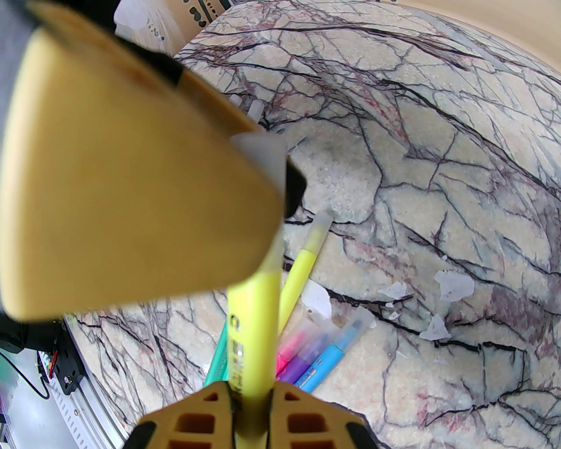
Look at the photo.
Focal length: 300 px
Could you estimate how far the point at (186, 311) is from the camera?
0.274m
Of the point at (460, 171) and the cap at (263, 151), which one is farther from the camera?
the point at (460, 171)
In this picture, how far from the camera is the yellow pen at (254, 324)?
0.071m
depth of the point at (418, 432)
0.147m
